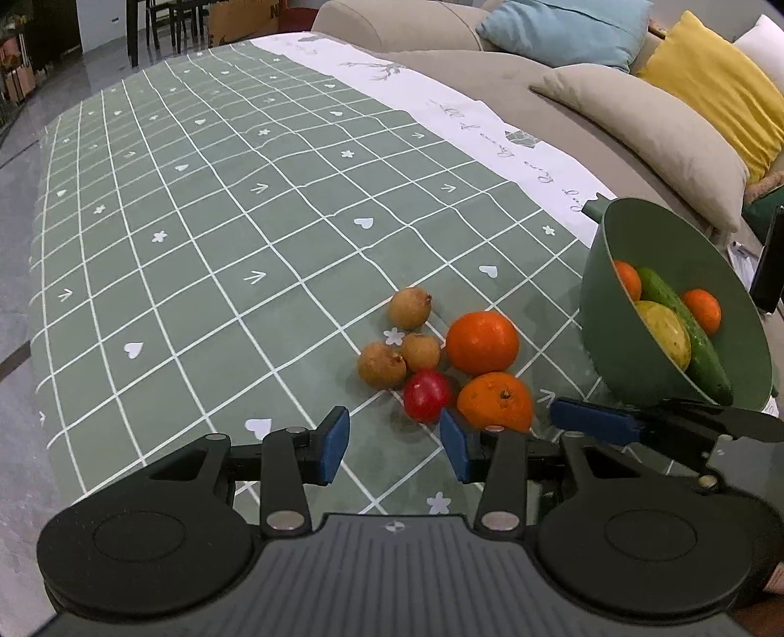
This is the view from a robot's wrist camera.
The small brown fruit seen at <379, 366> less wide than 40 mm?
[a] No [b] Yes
[b]
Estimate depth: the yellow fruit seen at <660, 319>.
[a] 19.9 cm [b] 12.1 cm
[a]
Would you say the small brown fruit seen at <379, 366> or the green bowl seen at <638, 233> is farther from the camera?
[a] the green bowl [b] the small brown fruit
[a]
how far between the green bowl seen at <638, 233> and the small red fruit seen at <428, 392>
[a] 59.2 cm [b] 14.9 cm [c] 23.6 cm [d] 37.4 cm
[c]
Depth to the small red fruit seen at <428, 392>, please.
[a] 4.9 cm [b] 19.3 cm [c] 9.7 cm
[b]
